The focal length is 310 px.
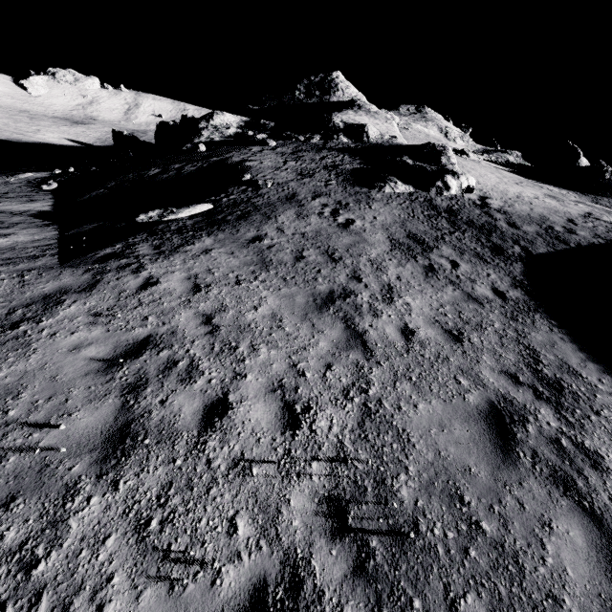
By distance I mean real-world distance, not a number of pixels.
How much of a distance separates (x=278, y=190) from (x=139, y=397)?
518 inches

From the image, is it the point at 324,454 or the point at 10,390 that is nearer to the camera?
the point at 324,454

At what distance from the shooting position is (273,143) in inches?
987

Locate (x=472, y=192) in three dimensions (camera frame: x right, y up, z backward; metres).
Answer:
(9.82, 6.67, -18.02)

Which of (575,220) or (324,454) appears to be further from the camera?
(575,220)

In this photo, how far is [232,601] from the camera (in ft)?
8.78

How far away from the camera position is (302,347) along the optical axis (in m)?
5.67

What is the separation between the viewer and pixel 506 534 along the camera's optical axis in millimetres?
3289

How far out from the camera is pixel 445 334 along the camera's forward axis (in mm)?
6594

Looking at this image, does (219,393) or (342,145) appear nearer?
(219,393)

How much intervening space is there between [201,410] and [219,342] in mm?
1515

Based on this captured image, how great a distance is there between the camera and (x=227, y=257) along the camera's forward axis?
28.9ft

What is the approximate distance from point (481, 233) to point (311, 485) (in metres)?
13.1

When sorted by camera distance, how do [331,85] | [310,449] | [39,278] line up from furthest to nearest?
[331,85]
[39,278]
[310,449]

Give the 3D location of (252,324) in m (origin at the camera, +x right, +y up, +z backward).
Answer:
(-1.06, -0.37, -6.12)

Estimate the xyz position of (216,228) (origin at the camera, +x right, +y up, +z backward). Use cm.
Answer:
(-320, 279, -1094)

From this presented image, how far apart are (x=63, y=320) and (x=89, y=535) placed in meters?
3.99

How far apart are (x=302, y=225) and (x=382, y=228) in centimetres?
330

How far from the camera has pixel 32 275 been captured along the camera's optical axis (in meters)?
6.73

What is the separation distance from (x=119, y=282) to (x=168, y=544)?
567 centimetres

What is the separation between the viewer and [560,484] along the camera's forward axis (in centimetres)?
382

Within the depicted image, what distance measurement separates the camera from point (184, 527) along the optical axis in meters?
3.06

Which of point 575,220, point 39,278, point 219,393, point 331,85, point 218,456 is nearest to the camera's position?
point 218,456
